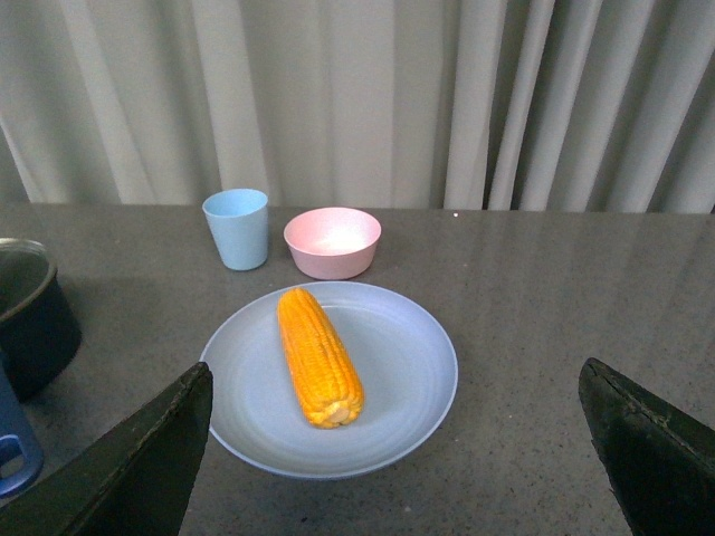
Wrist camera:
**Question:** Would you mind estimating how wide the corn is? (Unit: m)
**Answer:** The real width of the corn is roughly 0.050 m.

